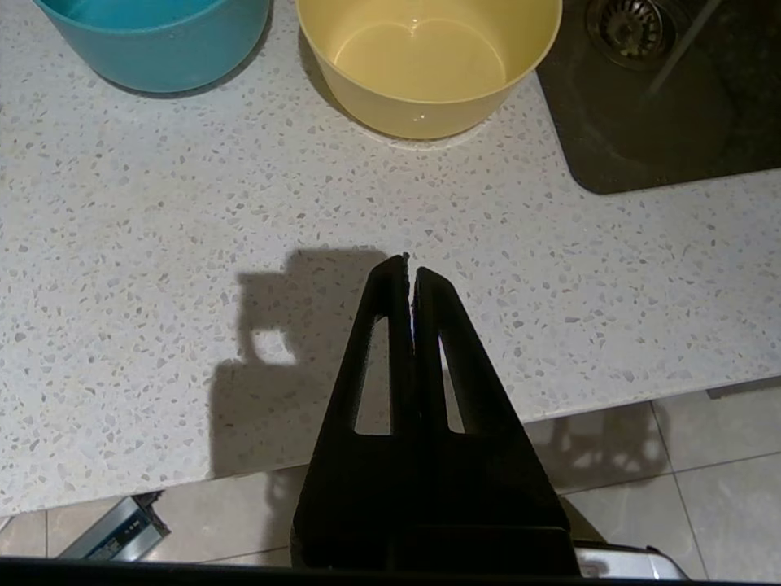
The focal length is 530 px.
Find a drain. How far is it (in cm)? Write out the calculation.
Pixel: (632, 25)
Edges: (588, 34), (676, 34)
Span in pixels = 676 - 588 = 88 px
Actual span ≈ 5.1 cm
Depth = focal length * actual span / span in pixels = 530 * 5.1 / 88 = 30.7 cm
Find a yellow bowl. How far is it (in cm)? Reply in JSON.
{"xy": [426, 59], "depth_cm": 29.6}
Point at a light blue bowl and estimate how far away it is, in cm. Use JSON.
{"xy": [162, 45], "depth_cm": 24.1}
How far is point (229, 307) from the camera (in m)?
0.25
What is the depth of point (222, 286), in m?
0.26
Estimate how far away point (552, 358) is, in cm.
25.0
